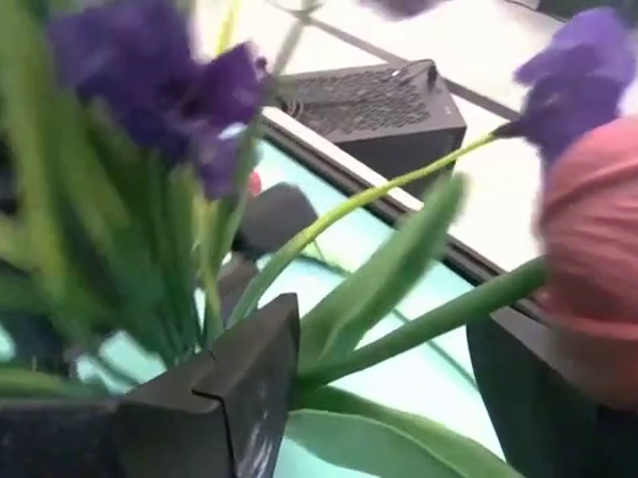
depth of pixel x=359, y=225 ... 38.9 centimeters
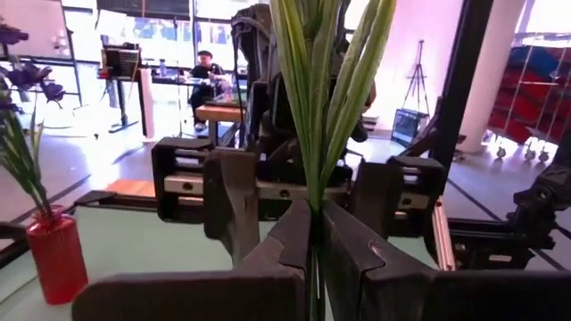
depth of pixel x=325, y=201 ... 10.1 centimeters
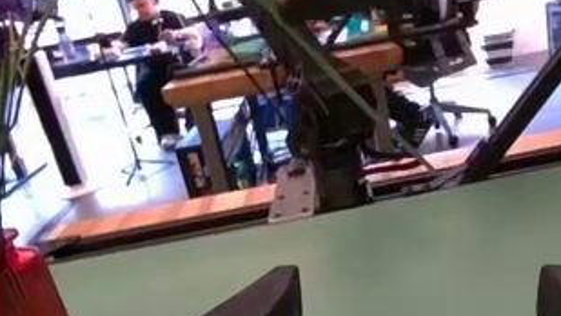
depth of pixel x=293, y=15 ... 36.0 centimeters
